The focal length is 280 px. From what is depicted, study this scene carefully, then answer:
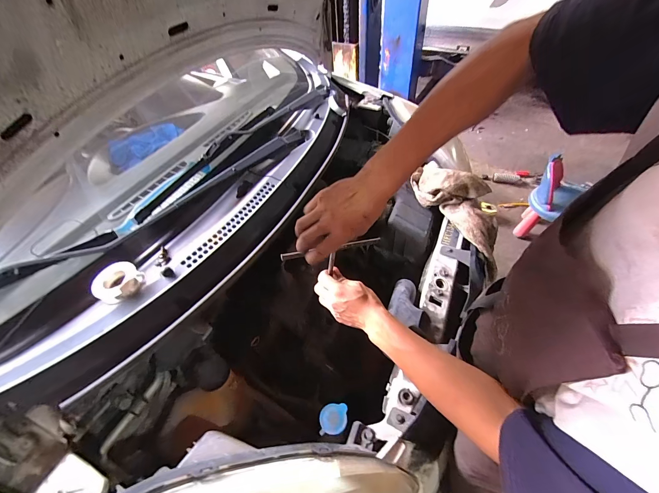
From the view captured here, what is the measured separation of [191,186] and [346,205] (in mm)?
411

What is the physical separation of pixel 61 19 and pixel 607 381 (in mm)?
620

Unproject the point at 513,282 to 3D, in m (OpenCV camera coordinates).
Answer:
(0.211, 0.041, 0.326)

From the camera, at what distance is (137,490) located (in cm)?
35.2

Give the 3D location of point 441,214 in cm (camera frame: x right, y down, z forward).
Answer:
(30.7, -8.9, 77.7)

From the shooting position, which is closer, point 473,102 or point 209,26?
point 473,102

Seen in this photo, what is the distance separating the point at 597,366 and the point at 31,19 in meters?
0.61

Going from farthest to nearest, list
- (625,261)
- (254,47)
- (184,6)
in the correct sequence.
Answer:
(254,47) → (184,6) → (625,261)

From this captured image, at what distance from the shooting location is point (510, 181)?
7.093 feet

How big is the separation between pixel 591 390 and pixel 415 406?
0.34 metres

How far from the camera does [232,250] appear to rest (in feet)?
1.75

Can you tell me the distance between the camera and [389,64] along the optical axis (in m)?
2.36

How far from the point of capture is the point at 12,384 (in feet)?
1.25

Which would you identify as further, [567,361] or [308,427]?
[308,427]

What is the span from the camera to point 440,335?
1.963ft

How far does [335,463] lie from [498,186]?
7.456 feet

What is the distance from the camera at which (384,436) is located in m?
0.47

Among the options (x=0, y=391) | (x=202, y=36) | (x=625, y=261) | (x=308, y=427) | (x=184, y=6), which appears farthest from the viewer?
(x=308, y=427)

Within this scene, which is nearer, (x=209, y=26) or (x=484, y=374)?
(x=484, y=374)

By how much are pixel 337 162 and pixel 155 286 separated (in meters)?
0.62

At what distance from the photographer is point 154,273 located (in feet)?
1.59

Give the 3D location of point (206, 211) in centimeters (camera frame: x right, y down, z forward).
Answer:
(-25.3, -7.1, 58.3)

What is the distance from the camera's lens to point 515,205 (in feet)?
6.74
